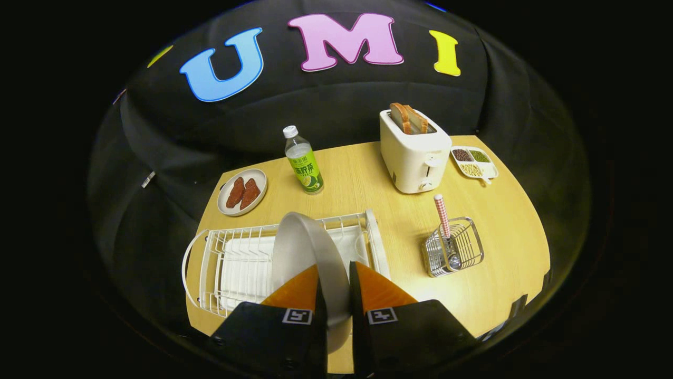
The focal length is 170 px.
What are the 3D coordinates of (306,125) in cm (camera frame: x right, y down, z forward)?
(-11.0, -26.6, 58.0)

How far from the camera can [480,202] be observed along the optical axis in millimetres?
346

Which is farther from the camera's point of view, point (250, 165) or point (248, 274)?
point (250, 165)

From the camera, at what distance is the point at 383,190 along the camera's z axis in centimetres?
43.9

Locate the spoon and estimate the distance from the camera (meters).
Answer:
(444, 221), 0.230 meters

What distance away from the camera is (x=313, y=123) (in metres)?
0.580

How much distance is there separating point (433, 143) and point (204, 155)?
840 millimetres

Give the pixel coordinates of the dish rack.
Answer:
(210, 264)

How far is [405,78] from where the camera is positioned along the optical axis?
17.94 inches

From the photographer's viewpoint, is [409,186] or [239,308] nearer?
[239,308]

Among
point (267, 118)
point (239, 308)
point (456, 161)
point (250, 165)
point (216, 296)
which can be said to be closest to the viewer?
point (239, 308)

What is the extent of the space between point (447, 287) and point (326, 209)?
349 millimetres

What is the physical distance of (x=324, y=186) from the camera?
0.483 m

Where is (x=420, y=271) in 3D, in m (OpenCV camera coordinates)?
(0.163, 0.183, 0.273)

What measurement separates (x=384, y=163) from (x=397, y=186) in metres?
0.130

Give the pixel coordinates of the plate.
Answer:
(304, 247)

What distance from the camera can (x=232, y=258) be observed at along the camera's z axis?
34.2 cm

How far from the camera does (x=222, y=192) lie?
50.9 centimetres

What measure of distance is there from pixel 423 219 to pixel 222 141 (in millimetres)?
751

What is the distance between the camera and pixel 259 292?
27.8 centimetres
